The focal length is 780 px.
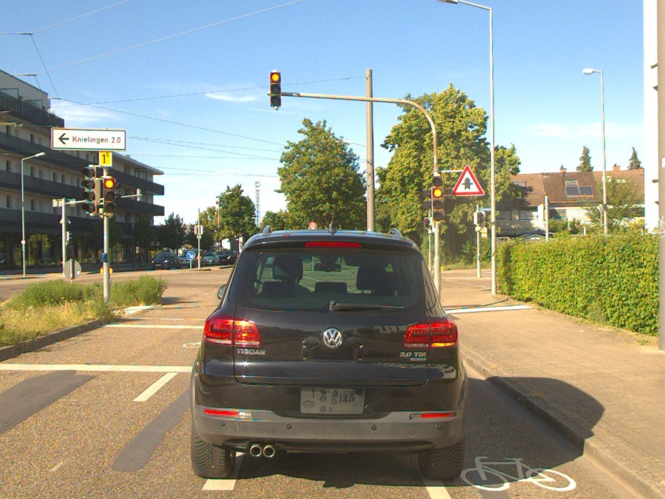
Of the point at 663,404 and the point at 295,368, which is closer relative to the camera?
the point at 295,368

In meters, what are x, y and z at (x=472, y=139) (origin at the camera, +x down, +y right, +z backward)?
(-6.64, 8.85, -49.26)

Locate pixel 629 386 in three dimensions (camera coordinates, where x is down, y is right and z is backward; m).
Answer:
(1.37, 3.11, -8.13)

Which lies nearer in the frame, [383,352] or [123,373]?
[383,352]

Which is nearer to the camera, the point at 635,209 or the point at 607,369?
the point at 607,369

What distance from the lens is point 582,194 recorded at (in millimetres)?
71821

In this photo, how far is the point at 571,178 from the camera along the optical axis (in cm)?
7515

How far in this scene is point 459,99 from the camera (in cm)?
5150

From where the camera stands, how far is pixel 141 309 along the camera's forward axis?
65.2 ft

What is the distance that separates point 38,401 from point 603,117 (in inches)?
1108

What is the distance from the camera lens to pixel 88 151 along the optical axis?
19.4 meters

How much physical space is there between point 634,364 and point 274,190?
6143 cm

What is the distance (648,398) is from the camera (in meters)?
7.47

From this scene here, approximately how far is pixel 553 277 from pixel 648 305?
5.07 metres

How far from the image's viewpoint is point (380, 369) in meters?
4.64

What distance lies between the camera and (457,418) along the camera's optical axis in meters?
4.69

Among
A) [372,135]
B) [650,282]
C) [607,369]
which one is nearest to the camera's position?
[607,369]

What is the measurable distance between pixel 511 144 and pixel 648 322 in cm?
3945

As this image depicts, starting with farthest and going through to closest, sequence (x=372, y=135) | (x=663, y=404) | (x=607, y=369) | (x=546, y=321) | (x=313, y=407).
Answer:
(x=372, y=135)
(x=546, y=321)
(x=607, y=369)
(x=663, y=404)
(x=313, y=407)

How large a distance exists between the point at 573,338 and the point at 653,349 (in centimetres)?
181

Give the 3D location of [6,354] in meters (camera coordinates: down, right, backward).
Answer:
(1.39, -4.55, -10.94)

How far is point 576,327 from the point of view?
1412 centimetres

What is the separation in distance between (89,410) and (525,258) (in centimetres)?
1466
